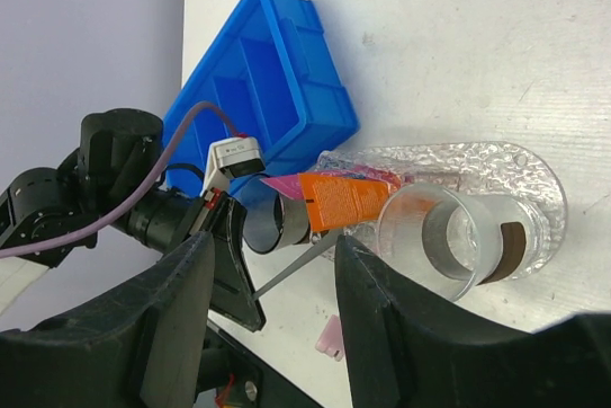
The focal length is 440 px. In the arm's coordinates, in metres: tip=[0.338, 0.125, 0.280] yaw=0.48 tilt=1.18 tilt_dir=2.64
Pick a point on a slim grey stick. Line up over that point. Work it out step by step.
Slim grey stick: pixel (267, 286)
Spot straight below the gripper: (586, 216)
Offset right in the picture ≈ -0.218 m
Offset up in the picture ≈ -0.072 m
Picture right, in the arm's axes = (cos(yaw), sin(yaw)) = (cos(0.48), sin(0.48)) = (0.887, 0.462)
Picture up, in the arm's axes = (-sin(yaw), cos(yaw)) = (-0.462, 0.887)
Move = offset right * picture right + offset up * picture up = -0.218 * (0.887, 0.462) + (-0.072) * (-0.462, 0.887) = (-0.160, -0.165) m
Target = tip + move = (0.338, 0.125) + (-0.160, -0.165) = (0.178, -0.040) m
Distance to move = sqrt((-0.160)^2 + (-0.165)^2) = 0.230 m
Lined up already (within 0.02 m)? 0.230 >= 0.02, so no
